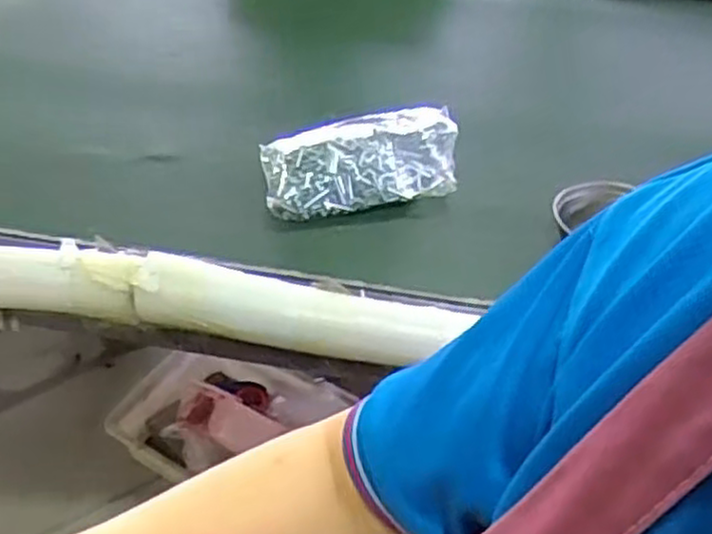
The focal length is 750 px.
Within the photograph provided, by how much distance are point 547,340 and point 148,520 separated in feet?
0.705

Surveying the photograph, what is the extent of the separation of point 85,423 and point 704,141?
150.4 centimetres

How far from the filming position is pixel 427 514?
0.343 m

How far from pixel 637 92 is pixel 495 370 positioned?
112.2 centimetres

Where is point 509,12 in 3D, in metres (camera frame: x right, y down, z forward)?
(0.301, -0.498, 1.468)

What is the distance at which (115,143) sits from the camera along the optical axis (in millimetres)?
1146

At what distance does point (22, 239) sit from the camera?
0.923m

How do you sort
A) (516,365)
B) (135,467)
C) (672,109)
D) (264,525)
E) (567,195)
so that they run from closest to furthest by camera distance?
(516,365)
(264,525)
(567,195)
(672,109)
(135,467)

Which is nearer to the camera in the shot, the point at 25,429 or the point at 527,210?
the point at 527,210

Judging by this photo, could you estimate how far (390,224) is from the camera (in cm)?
98.6

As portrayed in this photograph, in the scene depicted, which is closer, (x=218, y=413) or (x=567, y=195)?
(x=567, y=195)

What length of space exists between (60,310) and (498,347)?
2.319 ft

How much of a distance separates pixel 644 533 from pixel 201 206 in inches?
39.86

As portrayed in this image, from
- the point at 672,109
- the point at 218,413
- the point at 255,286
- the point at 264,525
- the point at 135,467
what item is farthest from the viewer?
the point at 135,467

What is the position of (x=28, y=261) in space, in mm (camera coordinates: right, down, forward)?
(-386, -6, 881)

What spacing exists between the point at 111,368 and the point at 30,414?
237 mm

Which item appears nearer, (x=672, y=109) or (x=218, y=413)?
(x=672, y=109)

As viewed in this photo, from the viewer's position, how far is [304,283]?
0.872 meters

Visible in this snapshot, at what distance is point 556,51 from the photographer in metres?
1.394

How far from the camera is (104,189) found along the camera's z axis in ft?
3.616

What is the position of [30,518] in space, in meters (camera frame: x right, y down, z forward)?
(-0.740, 0.572, 1.700)

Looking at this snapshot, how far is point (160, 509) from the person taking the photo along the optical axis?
0.372 m

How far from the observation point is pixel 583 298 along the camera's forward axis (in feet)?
0.909
